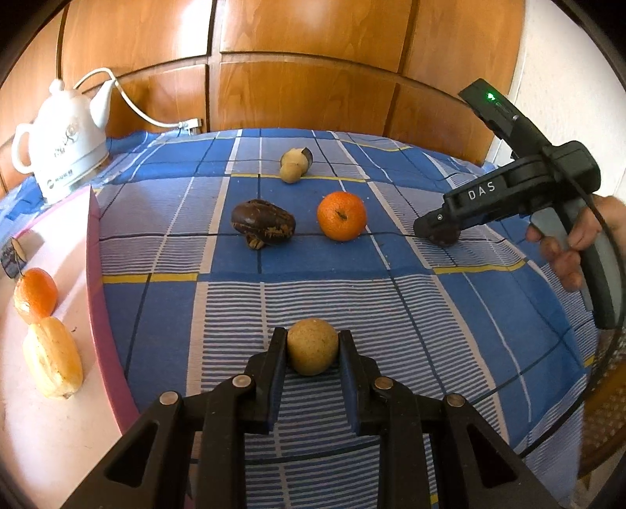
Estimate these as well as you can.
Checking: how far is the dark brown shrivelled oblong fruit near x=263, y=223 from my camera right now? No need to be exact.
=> 15 cm
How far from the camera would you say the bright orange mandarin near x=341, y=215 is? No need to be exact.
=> 17 cm
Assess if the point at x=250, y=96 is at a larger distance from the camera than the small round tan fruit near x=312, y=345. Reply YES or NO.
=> YES
